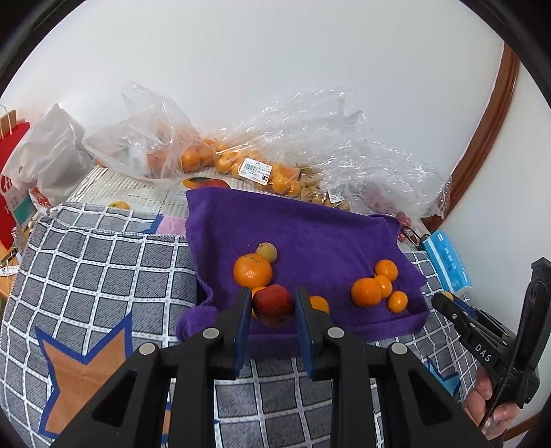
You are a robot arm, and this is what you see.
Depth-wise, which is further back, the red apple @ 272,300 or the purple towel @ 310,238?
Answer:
the purple towel
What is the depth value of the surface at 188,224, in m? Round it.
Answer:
It's roughly 0.23m from the lens.
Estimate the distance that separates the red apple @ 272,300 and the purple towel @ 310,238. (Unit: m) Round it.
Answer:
Somewhere around 0.22m.
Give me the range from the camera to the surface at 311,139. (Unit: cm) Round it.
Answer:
37cm from the camera.
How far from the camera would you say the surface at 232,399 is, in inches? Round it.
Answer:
About 6in from the camera.
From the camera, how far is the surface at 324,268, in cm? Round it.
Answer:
Around 29cm.
